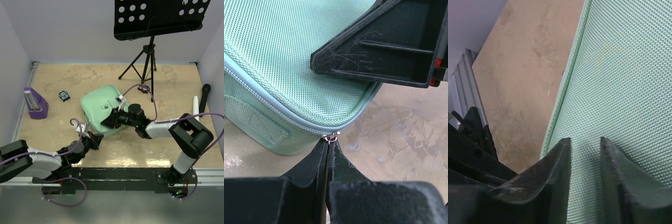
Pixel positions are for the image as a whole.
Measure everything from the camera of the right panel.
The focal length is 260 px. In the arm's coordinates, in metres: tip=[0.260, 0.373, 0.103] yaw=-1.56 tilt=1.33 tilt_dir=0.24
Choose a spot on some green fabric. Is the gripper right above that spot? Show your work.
Green fabric: at (667, 115)
Where the gripper would land: (590, 145)
Gap right in the picture ≈ 0.049 m
Gap up in the picture ≈ 0.006 m
Picture right, in the arm's axes = (cos(yaw), sin(yaw)) = (cos(-1.56), sin(-1.56)) = (0.011, -1.000)
Picture up, in the arm's axes = (-sin(yaw), cos(yaw)) = (1.000, 0.011)
Move = gap right × picture right + gap up × picture up = 0.049 × (0.011, -1.000) + 0.006 × (1.000, 0.011) = (0.007, -0.049) m
New position = tip + move = (0.260, 0.373) + (0.007, -0.049) = (0.267, 0.324) m
Distance to move = √(0.007² + (-0.049)²) = 0.049 m
Lined up (within 0.02 m)? 0.049 ≥ 0.02, so no
